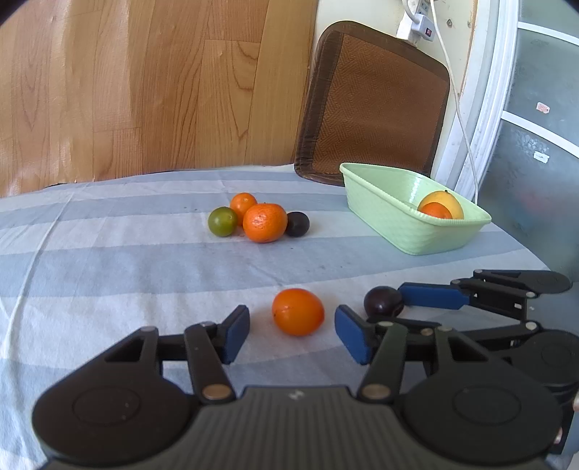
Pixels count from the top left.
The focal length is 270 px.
Let me check the distance from the small orange near (242, 201) to the green fruit near (222, 221). Report lengths in inches.

~1.2 inches.

I want to know how far the small orange near (242, 201) is from the camera. Report lengths in inches.

~9.7 inches.

What does the orange fruit near (298, 312) measure across? Report lengths in inches.

~1.2 inches.

The green fruit near (222, 221): how wide? Report lengths in inches.

~1.1 inches.

